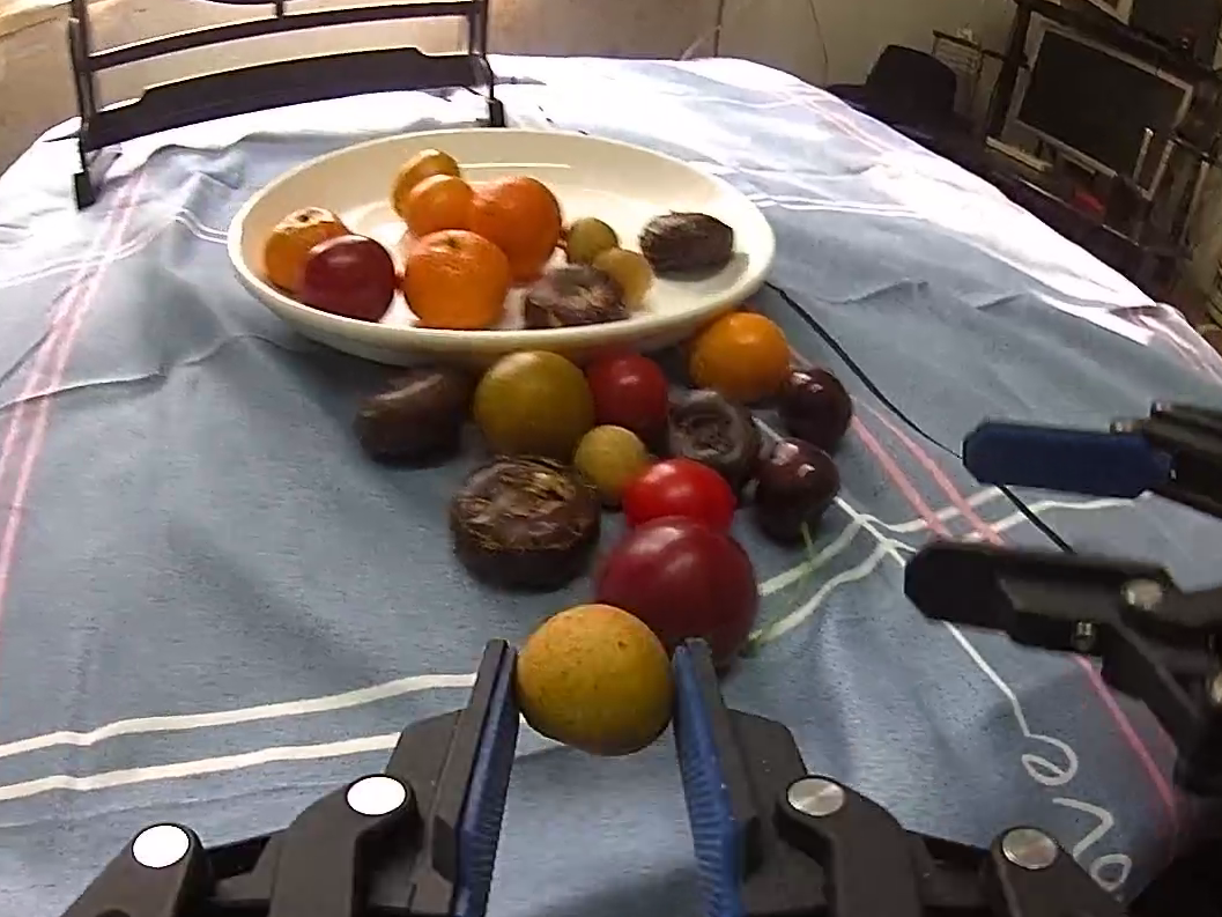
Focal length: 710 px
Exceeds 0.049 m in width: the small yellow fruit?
no
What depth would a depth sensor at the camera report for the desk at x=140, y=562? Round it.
The camera is 0.18 m from the desk.
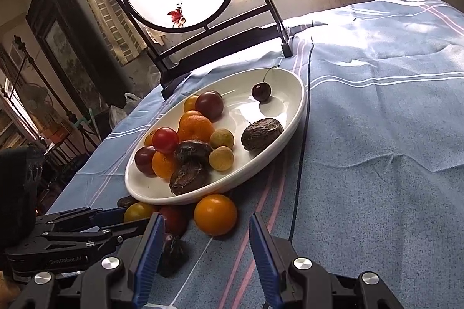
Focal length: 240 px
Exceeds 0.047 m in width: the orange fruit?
no
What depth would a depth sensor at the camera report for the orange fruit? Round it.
The camera is 0.18 m from the orange fruit.
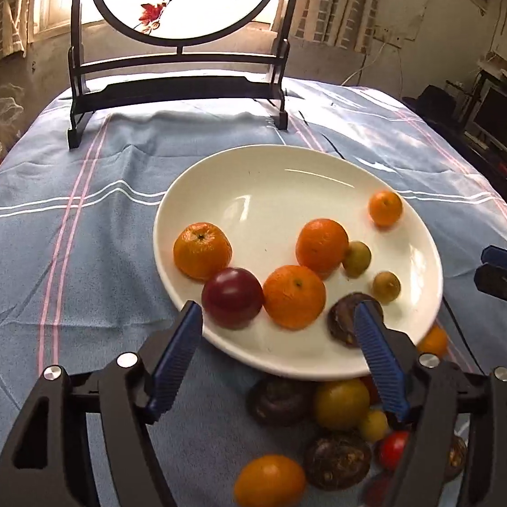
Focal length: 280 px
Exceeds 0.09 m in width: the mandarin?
no
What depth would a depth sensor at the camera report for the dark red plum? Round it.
The camera is 0.16 m from the dark red plum.
